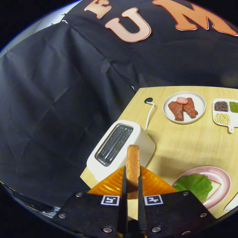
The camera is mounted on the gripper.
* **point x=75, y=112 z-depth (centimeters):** 81.2
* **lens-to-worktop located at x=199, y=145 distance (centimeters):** 28.9
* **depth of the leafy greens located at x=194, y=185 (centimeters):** 19.1
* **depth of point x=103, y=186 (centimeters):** 8.6
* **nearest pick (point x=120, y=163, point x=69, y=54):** point x=120, y=163
